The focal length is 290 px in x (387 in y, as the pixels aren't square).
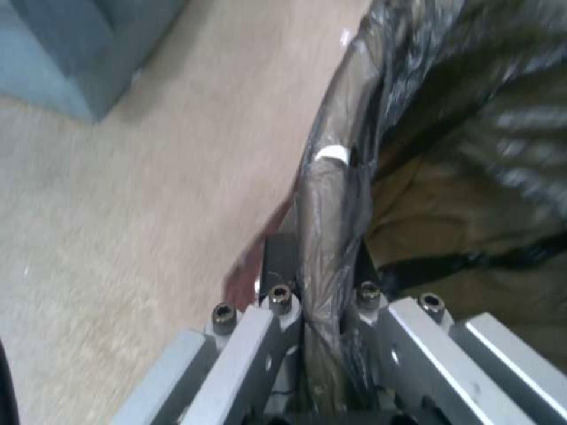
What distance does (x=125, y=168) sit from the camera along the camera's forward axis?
47.4cm

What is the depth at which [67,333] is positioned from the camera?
0.36m

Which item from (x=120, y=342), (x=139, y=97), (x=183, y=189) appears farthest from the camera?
(x=139, y=97)

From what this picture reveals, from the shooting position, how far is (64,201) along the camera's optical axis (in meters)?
0.45

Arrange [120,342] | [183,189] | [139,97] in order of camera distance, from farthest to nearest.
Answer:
1. [139,97]
2. [183,189]
3. [120,342]

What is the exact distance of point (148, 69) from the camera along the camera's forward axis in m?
0.59

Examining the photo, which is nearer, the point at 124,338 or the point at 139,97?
the point at 124,338

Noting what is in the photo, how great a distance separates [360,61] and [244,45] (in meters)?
0.56

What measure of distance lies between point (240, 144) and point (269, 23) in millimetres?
286

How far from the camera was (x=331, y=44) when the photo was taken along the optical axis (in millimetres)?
633

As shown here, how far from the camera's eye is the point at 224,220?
0.44 metres

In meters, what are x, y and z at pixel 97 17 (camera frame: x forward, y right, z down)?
(0.405, -0.262, -0.212)

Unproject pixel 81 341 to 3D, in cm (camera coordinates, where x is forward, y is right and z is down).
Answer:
(35.6, -24.9, 11.5)

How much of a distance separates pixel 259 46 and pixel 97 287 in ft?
1.52

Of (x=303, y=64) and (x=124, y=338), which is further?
(x=303, y=64)

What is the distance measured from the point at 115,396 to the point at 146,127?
0.33m

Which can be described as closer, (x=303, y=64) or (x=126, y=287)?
(x=126, y=287)

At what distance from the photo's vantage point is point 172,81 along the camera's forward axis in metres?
0.57

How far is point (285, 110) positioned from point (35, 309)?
438 millimetres

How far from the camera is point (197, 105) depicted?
54.2cm

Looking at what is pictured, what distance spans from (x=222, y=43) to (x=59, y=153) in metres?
0.35

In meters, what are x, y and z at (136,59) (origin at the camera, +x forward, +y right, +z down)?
(0.576, -0.292, -0.236)

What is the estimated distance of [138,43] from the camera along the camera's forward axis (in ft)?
1.86
